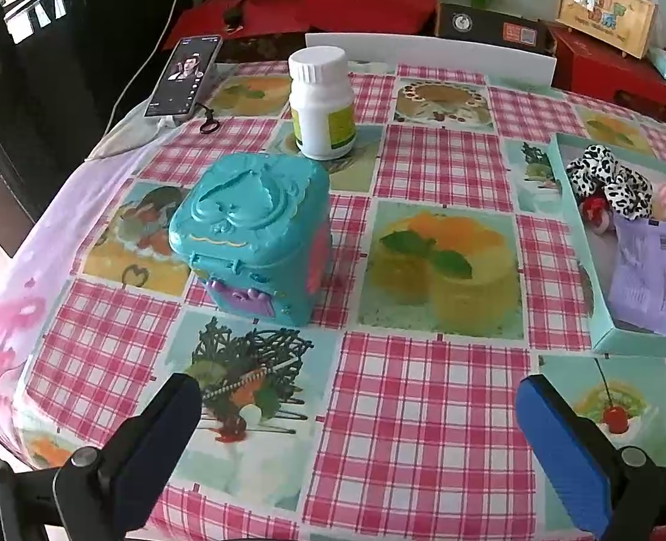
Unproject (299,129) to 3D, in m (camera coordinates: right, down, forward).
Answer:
(-0.033, -0.131, 0.331)

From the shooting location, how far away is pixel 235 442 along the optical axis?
0.194 metres

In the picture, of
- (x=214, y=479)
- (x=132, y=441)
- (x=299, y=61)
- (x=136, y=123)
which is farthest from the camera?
(x=136, y=123)

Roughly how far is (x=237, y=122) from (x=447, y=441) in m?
0.396

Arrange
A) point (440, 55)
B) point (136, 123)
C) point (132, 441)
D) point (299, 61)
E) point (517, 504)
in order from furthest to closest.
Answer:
point (440, 55) > point (136, 123) > point (299, 61) > point (517, 504) > point (132, 441)

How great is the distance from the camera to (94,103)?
0.581 meters

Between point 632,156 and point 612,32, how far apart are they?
1.427ft

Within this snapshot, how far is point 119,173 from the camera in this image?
1.207 feet

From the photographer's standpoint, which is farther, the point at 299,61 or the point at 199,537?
the point at 299,61

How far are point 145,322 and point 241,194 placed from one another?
0.441 feet

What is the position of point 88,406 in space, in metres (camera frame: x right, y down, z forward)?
(-0.175, 0.096, 0.212)

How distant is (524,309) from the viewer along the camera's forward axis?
23.3 cm

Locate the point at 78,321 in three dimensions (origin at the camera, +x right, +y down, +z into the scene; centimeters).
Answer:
(-21.2, 4.2, 25.6)

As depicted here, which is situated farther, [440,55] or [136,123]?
[440,55]

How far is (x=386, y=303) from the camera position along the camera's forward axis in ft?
0.817

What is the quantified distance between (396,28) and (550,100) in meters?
0.259

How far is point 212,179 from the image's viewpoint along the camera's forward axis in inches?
8.19

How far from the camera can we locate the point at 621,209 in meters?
0.223

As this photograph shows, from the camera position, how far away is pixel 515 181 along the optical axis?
0.311m

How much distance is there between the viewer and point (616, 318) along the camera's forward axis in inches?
7.53

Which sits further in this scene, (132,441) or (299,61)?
(299,61)

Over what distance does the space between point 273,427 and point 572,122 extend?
474 mm

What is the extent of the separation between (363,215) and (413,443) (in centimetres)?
17.9
